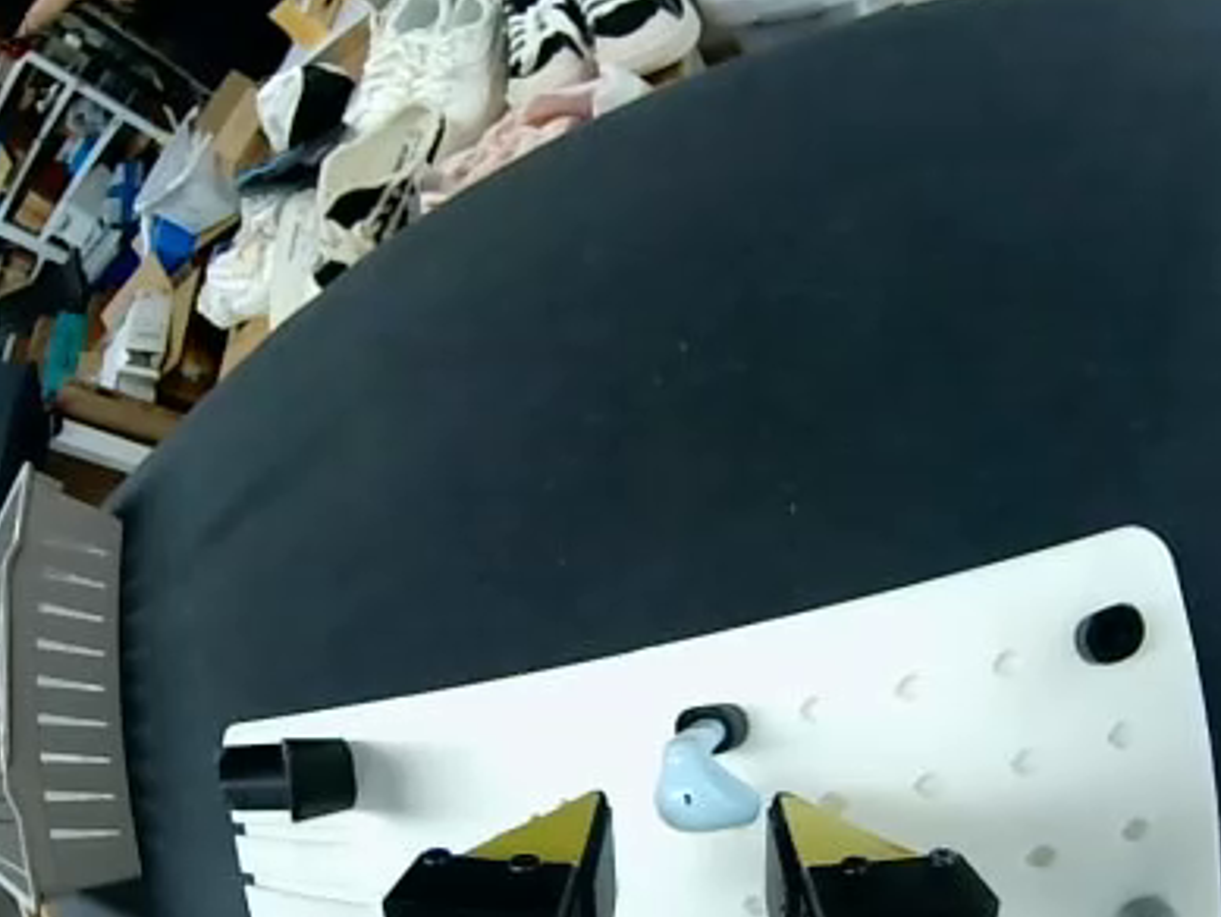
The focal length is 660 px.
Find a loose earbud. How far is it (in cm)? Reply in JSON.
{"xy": [701, 780], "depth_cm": 10.3}
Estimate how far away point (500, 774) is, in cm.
15.3
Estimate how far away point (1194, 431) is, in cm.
11.6
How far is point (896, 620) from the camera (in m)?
0.127
